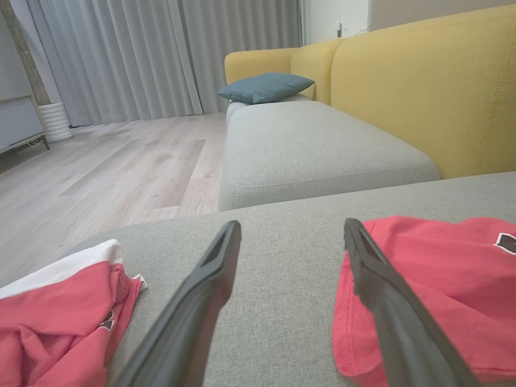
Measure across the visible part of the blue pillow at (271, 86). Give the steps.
Physical size ≈ 65.6 cm
Endpoints: (217, 93), (314, 82)
Size in pixels = √((314 - 217)² + (93 - 82)²) = 98 px
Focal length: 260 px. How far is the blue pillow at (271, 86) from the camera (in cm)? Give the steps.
Depth = focal length · physical size / size in pixels = 260 · 65.6 / 98 = 174.0 cm
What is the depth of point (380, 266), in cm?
8.0
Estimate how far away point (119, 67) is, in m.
3.12
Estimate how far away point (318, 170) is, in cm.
63.0
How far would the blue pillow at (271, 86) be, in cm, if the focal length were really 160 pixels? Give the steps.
Depth = focal length · physical size / size in pixels = 160 · 65.6 / 98 = 107.1 cm
